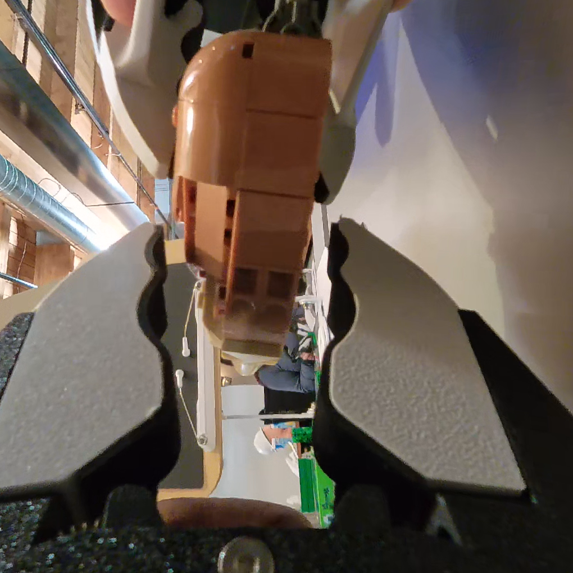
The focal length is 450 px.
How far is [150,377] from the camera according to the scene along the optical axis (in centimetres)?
7.7

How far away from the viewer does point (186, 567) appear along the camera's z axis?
0.167ft

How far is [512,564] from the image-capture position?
0.058m

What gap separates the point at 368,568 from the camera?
0.053m

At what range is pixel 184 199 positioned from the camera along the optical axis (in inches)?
4.15

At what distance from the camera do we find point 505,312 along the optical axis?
0.455 ft

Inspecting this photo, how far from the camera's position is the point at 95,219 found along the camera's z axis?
15.158 feet

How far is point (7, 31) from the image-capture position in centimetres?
381.8

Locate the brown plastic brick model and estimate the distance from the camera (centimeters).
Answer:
(251,180), 9.2 centimeters
